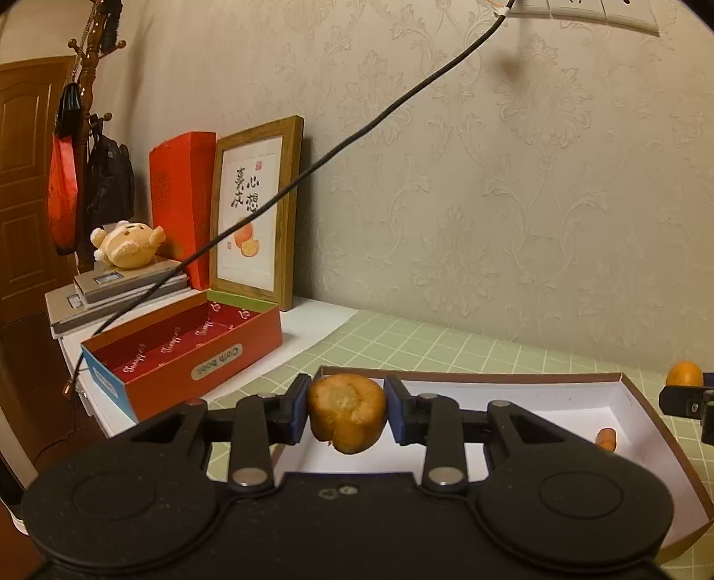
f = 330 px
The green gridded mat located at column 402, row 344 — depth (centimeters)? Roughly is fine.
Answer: Measured from the camera, the green gridded mat located at column 402, row 344 is 44 centimeters away.
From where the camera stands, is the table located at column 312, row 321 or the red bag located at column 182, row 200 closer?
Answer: Looking at the table located at column 312, row 321 and the red bag located at column 182, row 200, the camera sits closer to the table.
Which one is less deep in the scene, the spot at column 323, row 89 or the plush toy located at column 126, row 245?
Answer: Of the spot at column 323, row 89 and the plush toy located at column 126, row 245, the one in front from the camera's view is the spot at column 323, row 89.
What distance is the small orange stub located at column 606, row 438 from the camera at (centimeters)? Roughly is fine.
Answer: Looking through the camera, the small orange stub located at column 606, row 438 is about 21 centimeters away.
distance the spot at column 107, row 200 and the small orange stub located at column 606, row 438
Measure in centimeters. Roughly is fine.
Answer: The distance from the spot at column 107, row 200 to the small orange stub located at column 606, row 438 is 130 centimeters.
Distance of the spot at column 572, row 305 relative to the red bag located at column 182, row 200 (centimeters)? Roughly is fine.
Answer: The red bag located at column 182, row 200 and the spot at column 572, row 305 sit about 78 centimeters from each other.
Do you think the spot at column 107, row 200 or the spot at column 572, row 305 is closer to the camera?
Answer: Looking at the spot at column 107, row 200 and the spot at column 572, row 305, what sits nearer the lens is the spot at column 572, row 305.
